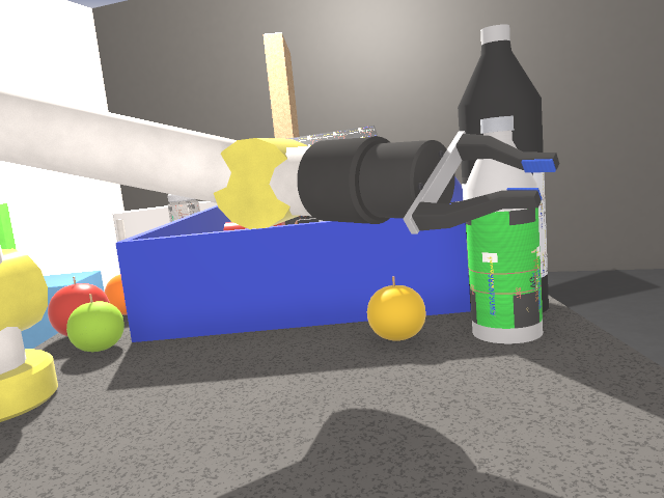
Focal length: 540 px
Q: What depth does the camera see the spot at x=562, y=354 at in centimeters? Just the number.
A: 48.0
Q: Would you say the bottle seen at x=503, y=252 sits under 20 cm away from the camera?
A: nope
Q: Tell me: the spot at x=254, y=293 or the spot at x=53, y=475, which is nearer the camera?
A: spot at x=53, y=475
